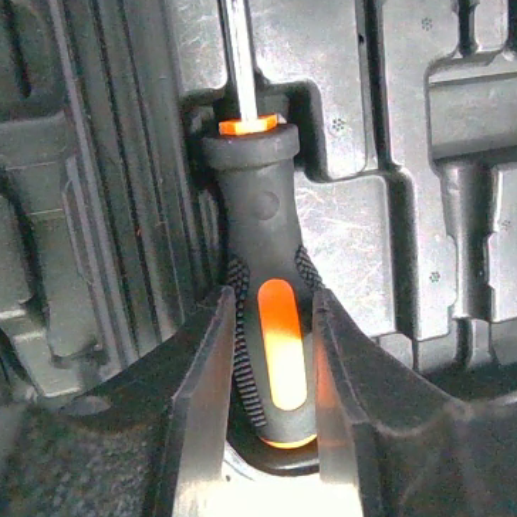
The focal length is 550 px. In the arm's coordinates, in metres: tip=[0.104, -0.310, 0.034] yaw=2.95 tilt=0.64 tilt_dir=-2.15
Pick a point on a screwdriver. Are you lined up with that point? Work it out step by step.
Screwdriver: pixel (273, 276)
Going straight down, the gripper lands at: (266, 296)
Error right in the picture ≈ -0.001 m
Error up in the picture ≈ 0.010 m
Picture right, in the arm's axes = (cos(yaw), sin(yaw)) = (cos(2.95), sin(2.95)) = (-0.982, 0.190)
Picture up, in the arm's axes = (-sin(yaw), cos(yaw)) = (-0.190, -0.982)
Move = error right × picture right + error up × picture up = -0.001 × (-0.982, 0.190) + 0.010 × (-0.190, -0.982) = (-0.001, -0.010) m
Goal = tip + move = (0.104, -0.310) + (-0.001, -0.010) = (0.103, -0.320) m
Length of the move = √((-0.001)² + (-0.010)²) = 0.010 m
Lined up (within 0.02 m)? 0.010 < 0.02, so yes
